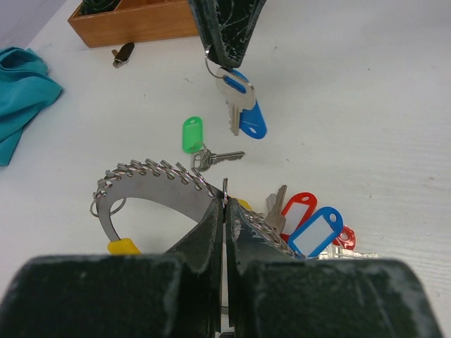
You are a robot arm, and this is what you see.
### If a finger tracing straight across the picture must touch the green tag at [193, 126] before the yellow tag at [122, 246], does it start from the right or left?
right

### In image terms, which way, right or left, should the gripper shift to go from the red tag at [347, 241] over to the yellow tag at [122, 246]?
left

### Someone ordered these by distance from the lens, farthest first: the yellow tag at [122, 246], then the green tag at [193, 126]. Is that correct or wrong?
wrong

### Which half of a non-mirrored copy of this photo contains the red tag at [347, 241], left or right?
right

### If the image were flipped only top to bottom, which side of the green tag at [193, 126] would the blue tag at [323, 227] be on, left or right?
right

### Would a depth camera at this viewpoint give the yellow tag at [122, 246] a greater depth reading than the green tag at [193, 126]?
no

